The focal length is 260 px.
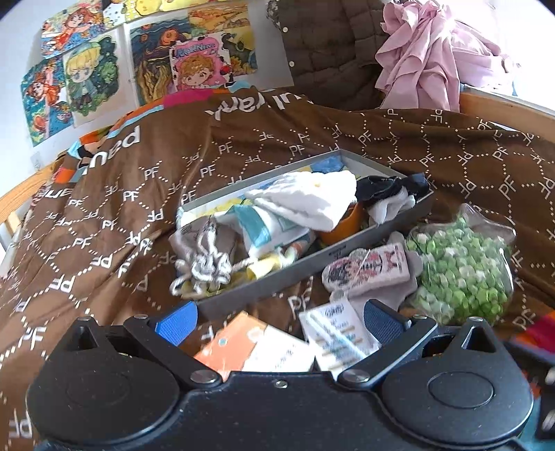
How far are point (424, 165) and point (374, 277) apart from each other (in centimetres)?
29.6

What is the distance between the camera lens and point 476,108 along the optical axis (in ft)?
1.311

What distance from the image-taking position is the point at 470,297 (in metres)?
0.200

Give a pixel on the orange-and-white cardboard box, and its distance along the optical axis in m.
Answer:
(253, 350), 0.191 m

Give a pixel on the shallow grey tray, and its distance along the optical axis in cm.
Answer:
(312, 258), 28.5 cm

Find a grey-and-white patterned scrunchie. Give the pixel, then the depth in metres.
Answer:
(208, 264), 0.257 metres

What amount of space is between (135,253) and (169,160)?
0.262 metres

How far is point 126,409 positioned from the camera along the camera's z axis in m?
0.043

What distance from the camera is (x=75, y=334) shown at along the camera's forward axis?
6.8 centimetres

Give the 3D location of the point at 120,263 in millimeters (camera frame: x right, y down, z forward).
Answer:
(-245, 37, 342)

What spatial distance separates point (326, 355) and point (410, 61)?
606 millimetres

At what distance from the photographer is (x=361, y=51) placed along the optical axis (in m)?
0.573

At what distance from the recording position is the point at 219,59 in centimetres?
88.2

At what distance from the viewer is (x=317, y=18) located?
0.604 meters

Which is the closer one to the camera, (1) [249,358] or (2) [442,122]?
(1) [249,358]

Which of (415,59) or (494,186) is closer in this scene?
(494,186)

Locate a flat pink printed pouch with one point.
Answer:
(366, 269)

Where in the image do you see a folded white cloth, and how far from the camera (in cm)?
[312,200], 28.0 cm

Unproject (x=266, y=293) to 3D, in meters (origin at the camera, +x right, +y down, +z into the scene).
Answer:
(-0.016, 0.060, 0.285)

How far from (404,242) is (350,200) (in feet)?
0.266

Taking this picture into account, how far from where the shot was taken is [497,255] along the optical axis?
203mm

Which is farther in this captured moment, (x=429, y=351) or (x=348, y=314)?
(x=348, y=314)
